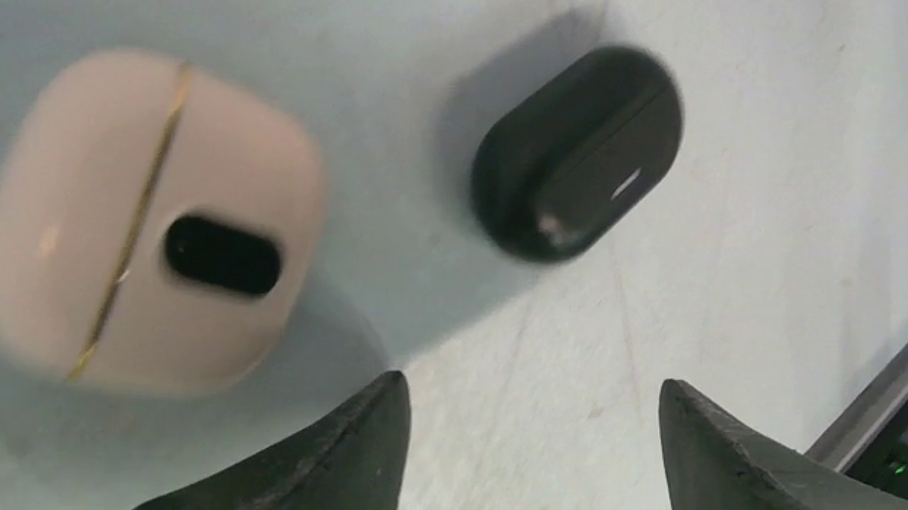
**what's the forward distance to the black pebble-like charging case @ (x=576, y=153) from the fingertips along the gripper's axis
A) 3.8 centimeters B) 2.5 centimeters**
A

**How far laterally do the gripper fingers have to travel to be aligned with the black pebble-like charging case @ (x=576, y=153)?**
Right by 1.1 centimeters.

**Does the beige case @ (x=151, y=143) appear on the left or right relative to the tool tip?
A) right B) left**
B

